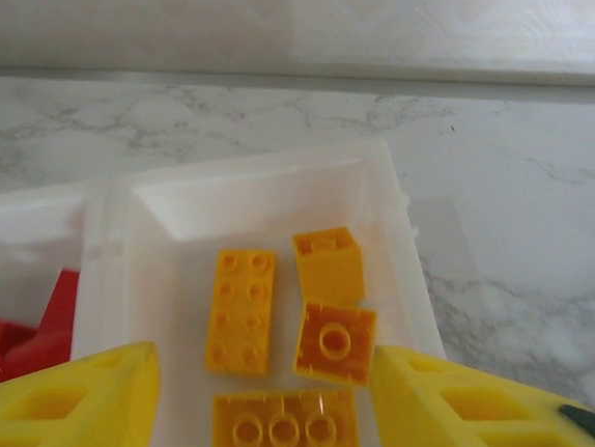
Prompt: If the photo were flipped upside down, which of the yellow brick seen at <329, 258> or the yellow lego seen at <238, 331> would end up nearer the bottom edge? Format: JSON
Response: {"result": "the yellow brick"}

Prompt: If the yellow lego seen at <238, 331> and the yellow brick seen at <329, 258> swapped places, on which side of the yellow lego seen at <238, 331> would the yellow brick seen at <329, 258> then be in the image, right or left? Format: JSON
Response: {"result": "left"}

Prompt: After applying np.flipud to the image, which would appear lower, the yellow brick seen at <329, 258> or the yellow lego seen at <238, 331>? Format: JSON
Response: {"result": "the yellow brick"}

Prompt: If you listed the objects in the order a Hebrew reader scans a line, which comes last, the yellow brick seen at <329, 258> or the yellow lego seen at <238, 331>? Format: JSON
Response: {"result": "the yellow lego"}

